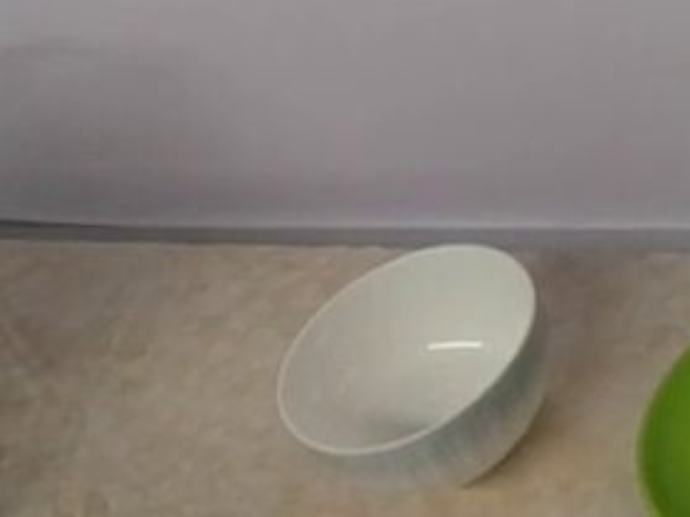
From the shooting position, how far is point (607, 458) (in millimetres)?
516

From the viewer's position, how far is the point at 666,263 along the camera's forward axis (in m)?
0.589

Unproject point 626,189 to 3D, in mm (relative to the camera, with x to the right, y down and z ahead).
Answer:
(143, -35, 631)

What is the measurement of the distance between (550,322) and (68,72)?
0.390 m

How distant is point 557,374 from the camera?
56.7 cm

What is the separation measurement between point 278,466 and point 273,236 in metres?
0.222

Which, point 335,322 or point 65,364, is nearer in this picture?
point 335,322

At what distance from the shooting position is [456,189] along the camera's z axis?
70.0cm

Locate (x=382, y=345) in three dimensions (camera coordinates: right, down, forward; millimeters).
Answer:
(17, 39, 571)

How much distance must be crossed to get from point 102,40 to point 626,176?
1.126ft

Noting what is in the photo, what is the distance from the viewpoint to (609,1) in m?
0.552

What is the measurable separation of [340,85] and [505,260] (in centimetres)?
19.2

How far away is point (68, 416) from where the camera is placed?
2.377ft

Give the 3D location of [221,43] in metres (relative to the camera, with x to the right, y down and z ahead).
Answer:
(-0.071, -0.123, 0.715)

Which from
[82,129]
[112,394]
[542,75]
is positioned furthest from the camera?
[82,129]

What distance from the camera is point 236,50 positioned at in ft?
2.340

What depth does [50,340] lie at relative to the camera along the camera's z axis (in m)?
0.803

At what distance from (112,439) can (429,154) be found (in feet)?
0.766

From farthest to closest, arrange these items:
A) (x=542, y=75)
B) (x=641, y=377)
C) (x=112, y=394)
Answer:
1. (x=112, y=394)
2. (x=542, y=75)
3. (x=641, y=377)

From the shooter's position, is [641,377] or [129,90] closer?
[641,377]

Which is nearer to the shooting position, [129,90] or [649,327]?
[649,327]

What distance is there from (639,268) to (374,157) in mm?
185

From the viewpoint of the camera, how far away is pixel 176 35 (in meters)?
0.733
